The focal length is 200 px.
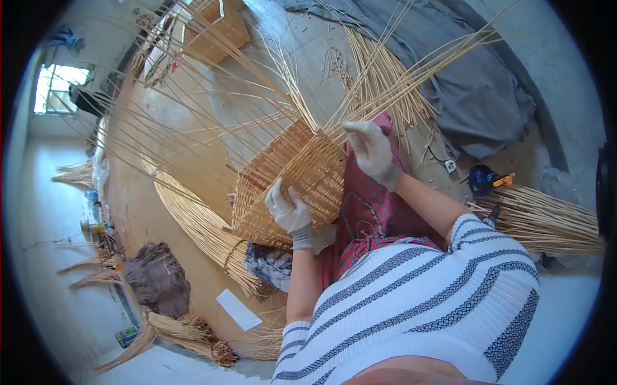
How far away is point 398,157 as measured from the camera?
19.09 inches

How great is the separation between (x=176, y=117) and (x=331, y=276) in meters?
1.613

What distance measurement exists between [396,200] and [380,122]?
34.8 centimetres

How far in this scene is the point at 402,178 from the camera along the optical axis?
1.279ft

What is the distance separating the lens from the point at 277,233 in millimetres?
664

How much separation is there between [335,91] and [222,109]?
2.612 ft

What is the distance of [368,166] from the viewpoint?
39.5cm

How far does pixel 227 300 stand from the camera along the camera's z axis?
3.909ft

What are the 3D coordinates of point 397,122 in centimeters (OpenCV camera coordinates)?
(41.1, -32.3, 81.5)

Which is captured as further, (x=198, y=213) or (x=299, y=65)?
(x=198, y=213)

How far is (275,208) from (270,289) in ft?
2.370

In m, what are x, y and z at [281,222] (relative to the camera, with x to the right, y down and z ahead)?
(-0.067, 0.073, 0.479)

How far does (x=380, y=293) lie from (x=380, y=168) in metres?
0.247

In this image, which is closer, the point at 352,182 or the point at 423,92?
the point at 352,182

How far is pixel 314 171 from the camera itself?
546 mm

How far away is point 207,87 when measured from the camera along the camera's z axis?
4.123ft

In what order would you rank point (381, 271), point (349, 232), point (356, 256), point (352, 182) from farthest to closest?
1. point (349, 232)
2. point (352, 182)
3. point (356, 256)
4. point (381, 271)

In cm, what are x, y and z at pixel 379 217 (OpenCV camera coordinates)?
(18.4, 6.6, 49.6)

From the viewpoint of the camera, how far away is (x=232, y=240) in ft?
3.233

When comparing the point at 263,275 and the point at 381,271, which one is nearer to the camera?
the point at 381,271

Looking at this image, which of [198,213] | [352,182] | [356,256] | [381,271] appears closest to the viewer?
[381,271]

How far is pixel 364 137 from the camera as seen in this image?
357mm

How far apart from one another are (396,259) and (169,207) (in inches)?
56.39
